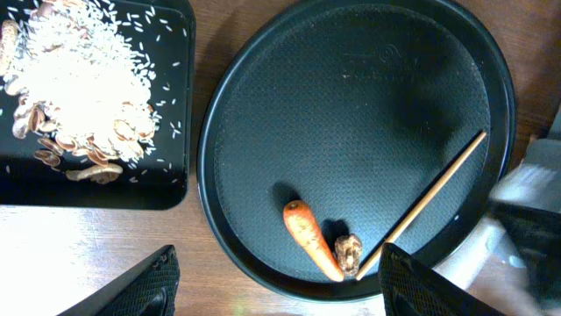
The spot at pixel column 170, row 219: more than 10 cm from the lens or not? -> yes
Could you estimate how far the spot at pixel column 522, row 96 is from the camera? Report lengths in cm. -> ~33.7 cm
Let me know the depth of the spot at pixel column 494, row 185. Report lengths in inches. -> ~13.8 in
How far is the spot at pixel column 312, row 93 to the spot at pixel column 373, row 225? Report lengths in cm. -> ~18.2 cm
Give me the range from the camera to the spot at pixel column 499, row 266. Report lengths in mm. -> ~423 mm
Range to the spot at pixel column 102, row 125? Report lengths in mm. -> ~257 mm
